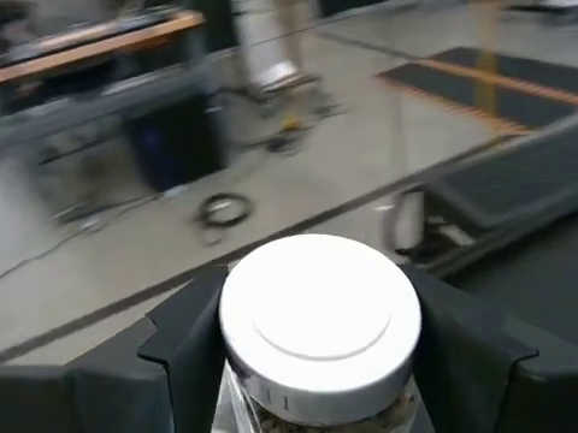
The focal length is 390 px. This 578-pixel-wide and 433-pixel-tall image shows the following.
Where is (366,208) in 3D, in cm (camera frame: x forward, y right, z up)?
(192.1, 37.5, 3.8)

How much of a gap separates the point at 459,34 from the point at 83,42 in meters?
3.378

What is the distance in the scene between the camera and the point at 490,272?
388mm

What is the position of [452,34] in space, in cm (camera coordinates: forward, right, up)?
(386.6, 158.6, 177.9)

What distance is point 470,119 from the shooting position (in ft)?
8.098

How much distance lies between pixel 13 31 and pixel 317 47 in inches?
113.85

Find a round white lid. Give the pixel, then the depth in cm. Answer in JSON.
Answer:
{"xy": [320, 315], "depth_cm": 8.6}

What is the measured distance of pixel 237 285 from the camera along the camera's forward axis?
0.092m

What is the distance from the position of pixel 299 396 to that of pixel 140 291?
1.779m

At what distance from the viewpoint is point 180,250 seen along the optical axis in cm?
188.9

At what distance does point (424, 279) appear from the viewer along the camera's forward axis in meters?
0.093

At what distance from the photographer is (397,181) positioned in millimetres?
2067

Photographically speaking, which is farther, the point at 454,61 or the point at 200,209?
the point at 454,61

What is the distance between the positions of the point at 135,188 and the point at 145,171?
8.67 inches

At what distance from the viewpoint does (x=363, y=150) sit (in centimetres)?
239.1

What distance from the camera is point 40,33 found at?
240.6 centimetres

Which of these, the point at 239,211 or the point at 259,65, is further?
the point at 259,65

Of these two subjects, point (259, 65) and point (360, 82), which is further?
point (259, 65)
